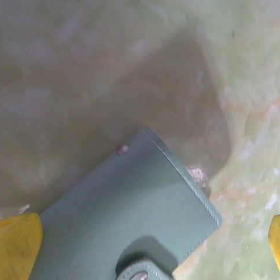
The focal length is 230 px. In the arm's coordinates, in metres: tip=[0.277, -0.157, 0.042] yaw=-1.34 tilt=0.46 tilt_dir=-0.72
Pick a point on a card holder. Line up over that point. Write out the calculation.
Card holder: at (129, 222)
Where the gripper would land: (149, 204)
Offset right in the picture ≈ -0.010 m
Offset up in the picture ≈ -0.007 m
Picture right, in the arm's axes = (cos(yaw), sin(yaw)) = (cos(-1.34), sin(-1.34)) = (0.229, -0.973)
Picture up, in the arm's axes = (-sin(yaw), cos(yaw)) = (0.973, 0.229)
Move = offset right · picture right + offset up · picture up = -0.010 · (0.229, -0.973) + (-0.007) · (0.973, 0.229) = (-0.009, 0.008) m
Target = tip + move = (0.277, -0.157) + (-0.009, 0.008) = (0.268, -0.149) m
Length of the move = √((-0.009)² + 0.008²) = 0.012 m
Lined up to begin with (within 0.02 m)? 0.012 < 0.02, so yes
